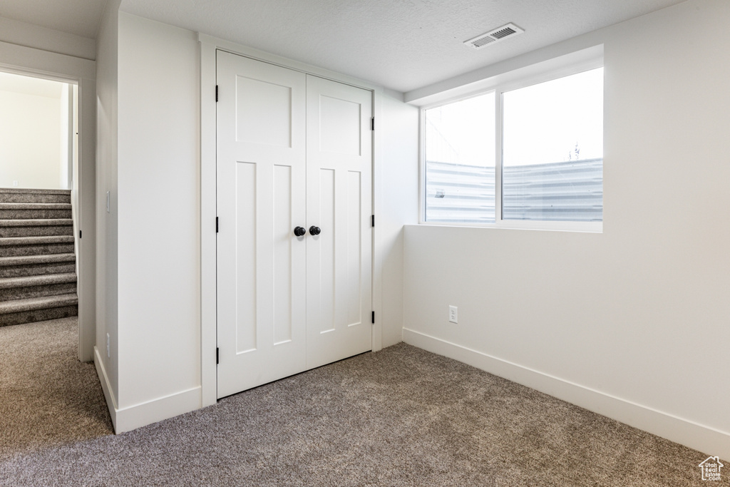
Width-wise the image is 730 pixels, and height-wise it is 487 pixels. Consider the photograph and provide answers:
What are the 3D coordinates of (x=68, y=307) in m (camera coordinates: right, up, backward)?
(-3.11, -0.67, -4.08)

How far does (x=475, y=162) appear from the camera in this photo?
9.79 ft

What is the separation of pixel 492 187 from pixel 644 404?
5.24ft

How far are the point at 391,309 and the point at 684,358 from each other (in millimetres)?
1930

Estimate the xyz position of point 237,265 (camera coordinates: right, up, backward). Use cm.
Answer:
(-78, -13, -237)

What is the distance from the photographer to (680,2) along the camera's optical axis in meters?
1.84

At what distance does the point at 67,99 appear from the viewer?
5895 millimetres

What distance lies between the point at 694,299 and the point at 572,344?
653 millimetres

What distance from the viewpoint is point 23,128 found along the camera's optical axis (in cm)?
686

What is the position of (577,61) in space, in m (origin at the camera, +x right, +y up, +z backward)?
(1.28, 1.09, -2.34)

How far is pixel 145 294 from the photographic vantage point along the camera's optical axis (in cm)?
204

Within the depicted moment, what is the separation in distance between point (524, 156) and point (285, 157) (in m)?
1.62

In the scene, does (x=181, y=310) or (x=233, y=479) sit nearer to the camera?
(x=233, y=479)

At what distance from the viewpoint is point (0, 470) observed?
166 centimetres

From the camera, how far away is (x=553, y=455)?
1.78m

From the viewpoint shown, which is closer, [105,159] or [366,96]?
[105,159]

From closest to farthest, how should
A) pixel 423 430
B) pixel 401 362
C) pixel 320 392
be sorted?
pixel 423 430 < pixel 320 392 < pixel 401 362

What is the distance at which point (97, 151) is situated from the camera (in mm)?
2689

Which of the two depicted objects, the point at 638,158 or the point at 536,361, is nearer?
the point at 638,158

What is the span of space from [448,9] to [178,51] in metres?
1.43

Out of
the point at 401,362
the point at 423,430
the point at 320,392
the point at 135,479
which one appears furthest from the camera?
the point at 401,362

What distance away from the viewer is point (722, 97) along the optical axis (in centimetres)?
175

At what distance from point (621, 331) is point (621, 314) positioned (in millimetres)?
88
